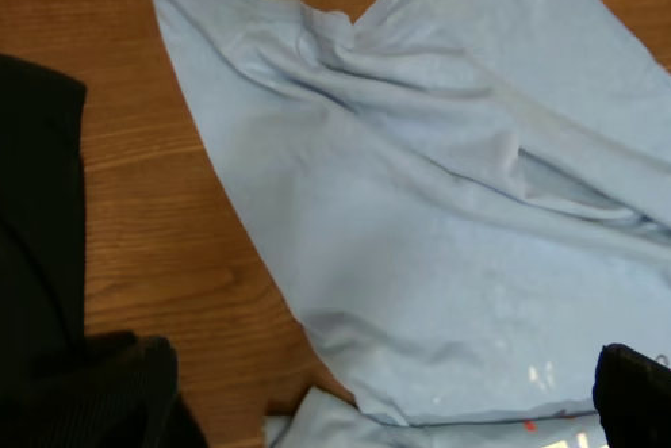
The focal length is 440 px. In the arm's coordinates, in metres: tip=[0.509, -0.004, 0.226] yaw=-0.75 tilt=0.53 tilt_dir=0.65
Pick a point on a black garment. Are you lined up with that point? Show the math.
Black garment: pixel (30, 368)
Going straight down, the gripper lands at: (356, 270)
Error right in the picture ≈ -0.217 m
Error up in the picture ≈ -0.066 m
Picture right, in the arm's axes = (cos(yaw), sin(yaw)) = (cos(-0.75), sin(-0.75)) = (0.732, -0.682)
Picture up, in the arm's axes = (-sin(yaw), cos(yaw)) = (0.682, 0.732)
Move = error right × picture right + error up × picture up = -0.217 × (0.732, -0.682) + (-0.066) × (0.682, 0.732) = (-0.204, 0.100) m
Target = tip + move = (0.509, -0.004) + (-0.204, 0.100) = (0.305, 0.096) m
Length of the move = √((-0.204)² + 0.100²) = 0.227 m
Lined up (within 0.02 m)? 0.227 ≥ 0.02, so no
